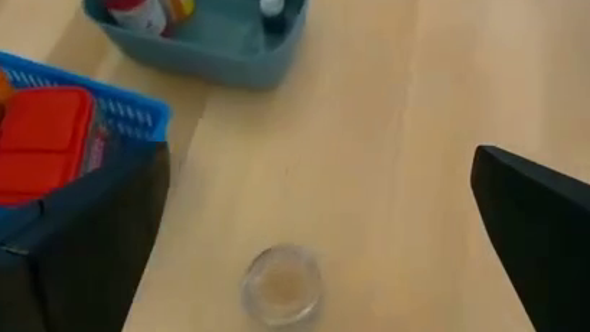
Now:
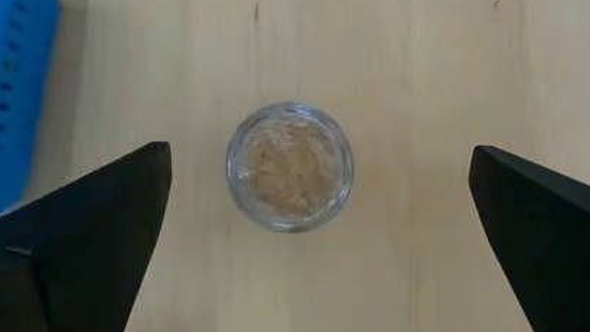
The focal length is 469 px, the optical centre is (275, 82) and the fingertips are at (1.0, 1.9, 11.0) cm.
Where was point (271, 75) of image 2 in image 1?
[286, 225]
